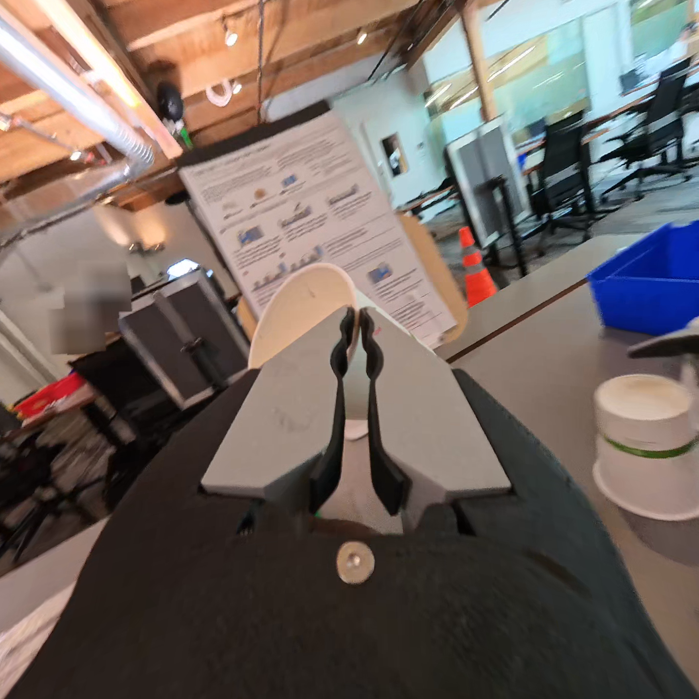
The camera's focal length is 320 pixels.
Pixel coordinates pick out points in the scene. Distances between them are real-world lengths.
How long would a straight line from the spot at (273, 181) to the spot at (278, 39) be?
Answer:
Around 539.5cm
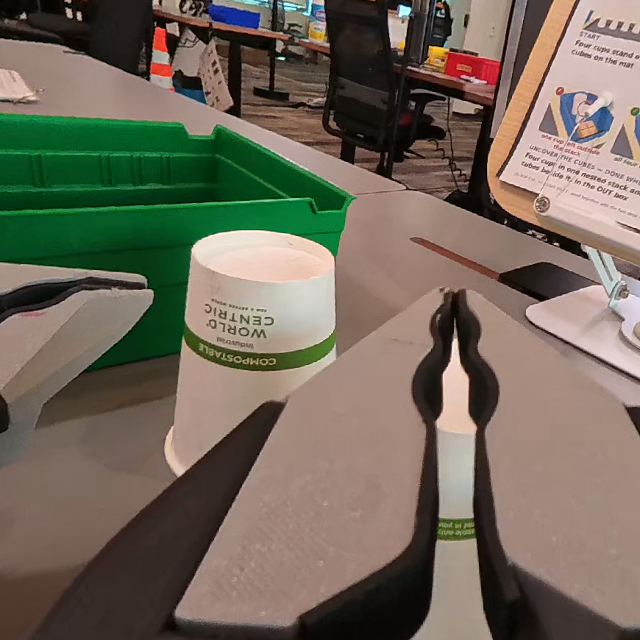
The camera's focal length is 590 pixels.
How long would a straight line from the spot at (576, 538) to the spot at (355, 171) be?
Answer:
Around 89.5cm
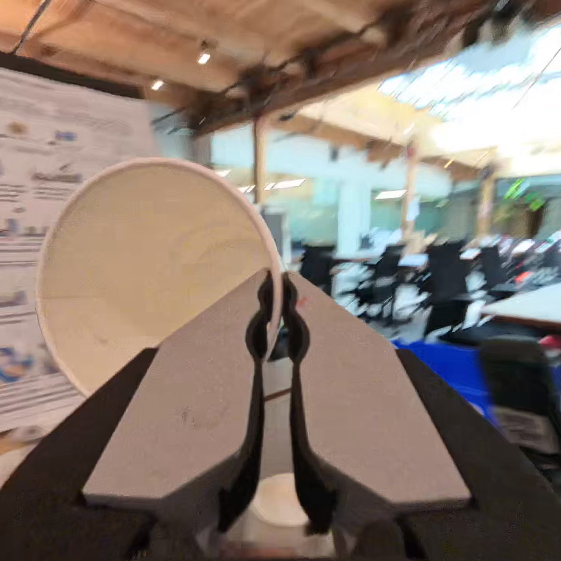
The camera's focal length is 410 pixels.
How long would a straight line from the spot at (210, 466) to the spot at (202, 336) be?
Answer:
Around 3.7cm
